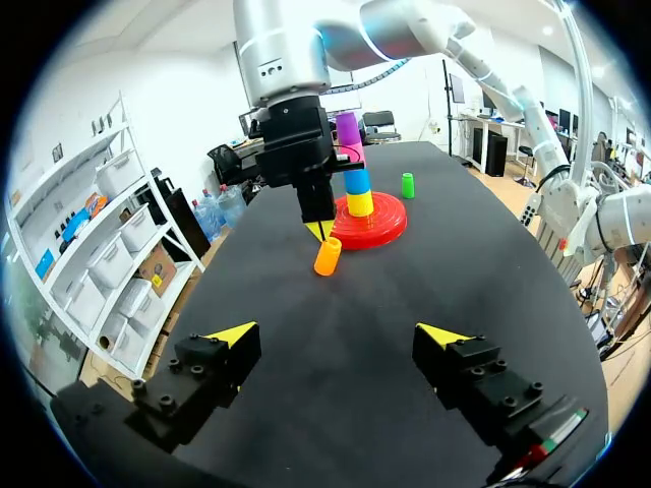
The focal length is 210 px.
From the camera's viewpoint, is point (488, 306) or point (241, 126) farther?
point (241, 126)

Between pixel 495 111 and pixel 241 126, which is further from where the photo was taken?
pixel 241 126

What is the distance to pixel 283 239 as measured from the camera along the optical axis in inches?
17.01

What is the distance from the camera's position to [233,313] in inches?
11.75

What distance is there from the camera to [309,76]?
16.4 cm

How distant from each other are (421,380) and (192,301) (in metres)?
0.394

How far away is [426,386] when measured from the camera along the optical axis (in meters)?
0.171

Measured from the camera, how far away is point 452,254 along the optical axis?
30.5 centimetres

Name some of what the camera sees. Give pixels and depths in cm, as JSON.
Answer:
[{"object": "purple cylinder", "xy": [348, 127], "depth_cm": 29.8}]

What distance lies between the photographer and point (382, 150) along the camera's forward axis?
2.575 ft

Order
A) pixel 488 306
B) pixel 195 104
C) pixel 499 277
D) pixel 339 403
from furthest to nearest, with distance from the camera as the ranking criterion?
1. pixel 195 104
2. pixel 499 277
3. pixel 488 306
4. pixel 339 403

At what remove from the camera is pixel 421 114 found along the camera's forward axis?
8.703 ft

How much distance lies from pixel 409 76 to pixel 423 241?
3.337 meters

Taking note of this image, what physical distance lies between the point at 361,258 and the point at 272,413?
258 mm

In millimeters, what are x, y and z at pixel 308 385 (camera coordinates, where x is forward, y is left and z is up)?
(199, 30, -151)

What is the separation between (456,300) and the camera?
24.2 cm

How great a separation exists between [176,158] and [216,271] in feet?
7.097

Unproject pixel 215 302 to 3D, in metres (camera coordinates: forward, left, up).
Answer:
(0.323, 0.210, -0.094)
